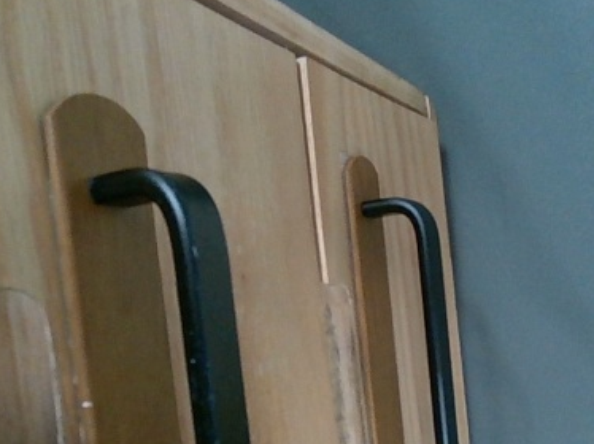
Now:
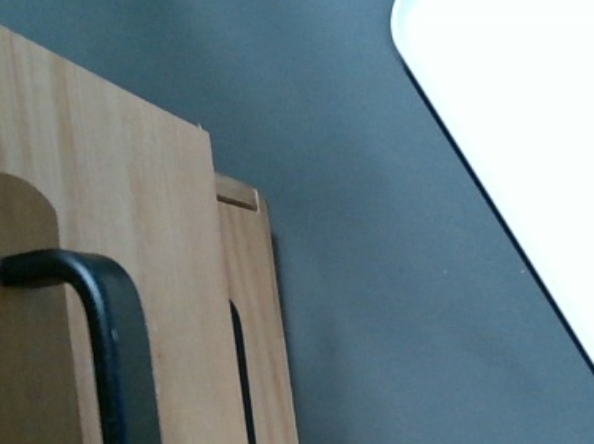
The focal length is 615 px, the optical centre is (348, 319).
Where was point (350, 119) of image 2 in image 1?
[538, 12]
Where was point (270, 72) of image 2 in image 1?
out of view
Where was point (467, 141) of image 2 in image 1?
out of view
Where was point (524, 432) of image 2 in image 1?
out of view
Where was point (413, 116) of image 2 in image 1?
out of view
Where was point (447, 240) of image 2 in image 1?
out of view
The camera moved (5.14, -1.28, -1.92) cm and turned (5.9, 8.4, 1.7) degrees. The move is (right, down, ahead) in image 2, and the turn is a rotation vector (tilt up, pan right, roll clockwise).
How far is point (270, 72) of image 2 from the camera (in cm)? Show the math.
In image 1: out of view, so can't triangulate
Estimated depth ≈ 42.6 cm
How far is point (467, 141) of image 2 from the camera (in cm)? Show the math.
In image 1: out of view, so can't triangulate
Estimated depth ≈ 37.4 cm
